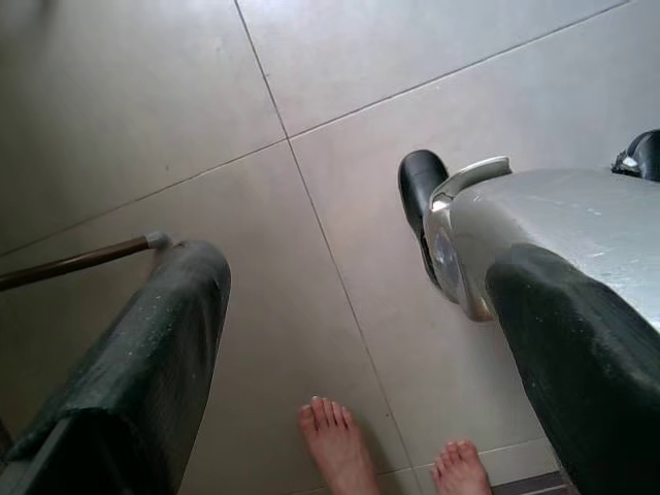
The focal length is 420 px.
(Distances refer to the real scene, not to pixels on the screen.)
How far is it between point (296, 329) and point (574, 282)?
2.122 ft

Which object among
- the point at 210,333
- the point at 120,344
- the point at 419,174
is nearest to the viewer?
the point at 120,344

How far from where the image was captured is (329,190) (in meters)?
0.642

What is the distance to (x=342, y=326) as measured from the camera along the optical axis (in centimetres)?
68.7

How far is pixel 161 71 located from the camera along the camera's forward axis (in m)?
0.629

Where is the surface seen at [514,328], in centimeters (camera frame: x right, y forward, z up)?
(3.8, 8.9, -1.8)

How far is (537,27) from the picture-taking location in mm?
564

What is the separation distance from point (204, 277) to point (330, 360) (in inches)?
25.67

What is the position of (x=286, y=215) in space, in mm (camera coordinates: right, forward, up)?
(-79, 658, 46)

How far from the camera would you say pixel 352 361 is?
70.0cm

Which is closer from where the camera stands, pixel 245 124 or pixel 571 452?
pixel 571 452

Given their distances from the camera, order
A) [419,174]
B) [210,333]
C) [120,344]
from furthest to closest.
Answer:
[419,174], [210,333], [120,344]

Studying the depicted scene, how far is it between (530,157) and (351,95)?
271 mm

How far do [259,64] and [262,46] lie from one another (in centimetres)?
2.4

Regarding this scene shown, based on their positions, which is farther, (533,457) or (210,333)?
(533,457)

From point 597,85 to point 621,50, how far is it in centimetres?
5.0

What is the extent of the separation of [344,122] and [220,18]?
0.768 feet

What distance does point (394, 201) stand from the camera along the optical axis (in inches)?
24.95

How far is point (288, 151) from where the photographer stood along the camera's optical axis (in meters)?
0.636

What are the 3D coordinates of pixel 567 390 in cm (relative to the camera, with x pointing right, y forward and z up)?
(3.9, 7.1, -2.5)

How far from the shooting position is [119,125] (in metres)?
0.656

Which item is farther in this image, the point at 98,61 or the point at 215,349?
the point at 98,61

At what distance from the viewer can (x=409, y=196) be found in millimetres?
580
